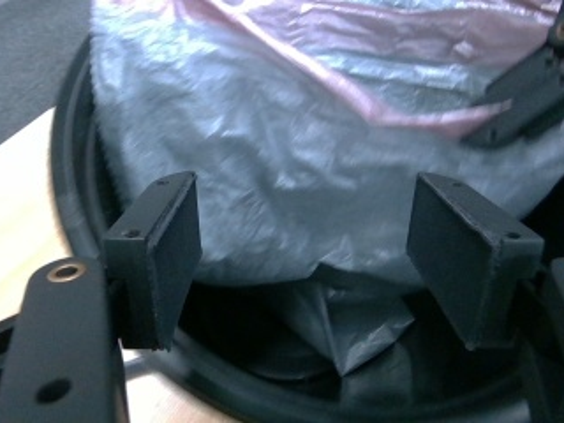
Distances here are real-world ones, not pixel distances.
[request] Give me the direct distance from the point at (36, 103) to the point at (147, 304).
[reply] The Euclidean distance from the point at (36, 103) to the point at (147, 304) measures 142.1cm.
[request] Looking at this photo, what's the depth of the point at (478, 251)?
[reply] The z-distance from the camera to the point at (478, 251) is 8.2cm.
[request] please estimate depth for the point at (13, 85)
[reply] The distance between the lens and the point at (13, 85) is 124.3cm.
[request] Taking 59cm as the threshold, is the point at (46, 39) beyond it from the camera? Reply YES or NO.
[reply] YES.
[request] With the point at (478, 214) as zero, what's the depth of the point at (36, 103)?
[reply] The point at (36, 103) is more remote from the camera than the point at (478, 214) by 113.2cm.
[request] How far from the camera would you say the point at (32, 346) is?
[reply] The point at (32, 346) appears at a camera distance of 5.6cm.
